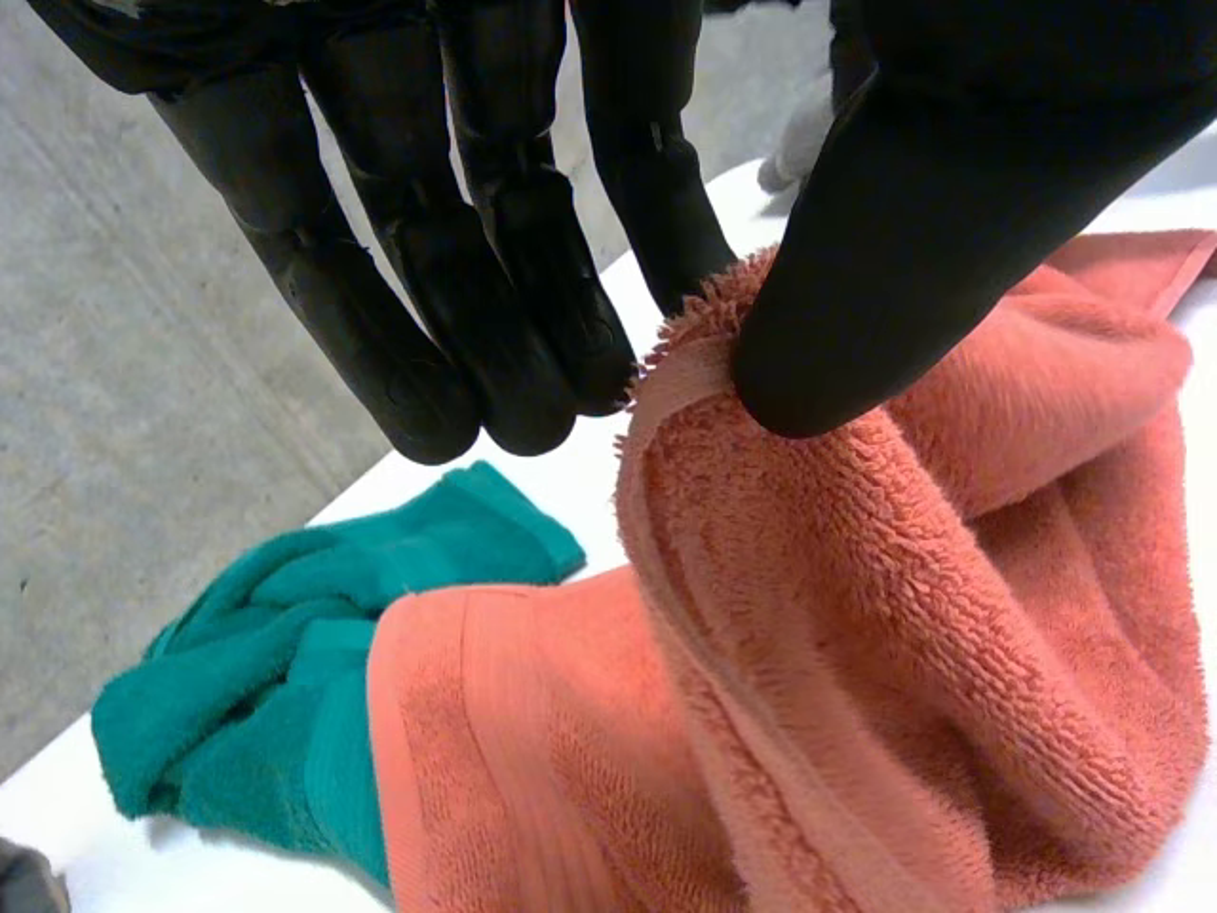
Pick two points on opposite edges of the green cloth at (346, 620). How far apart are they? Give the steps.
True size ≈ 23.2 cm
Endpoints: (220, 828), (428, 487)
Apparent size = √((428 - 220)² + (828 - 487)²) = 399 px
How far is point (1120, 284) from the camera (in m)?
0.36
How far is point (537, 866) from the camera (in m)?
0.21
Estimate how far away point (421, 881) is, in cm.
22.0
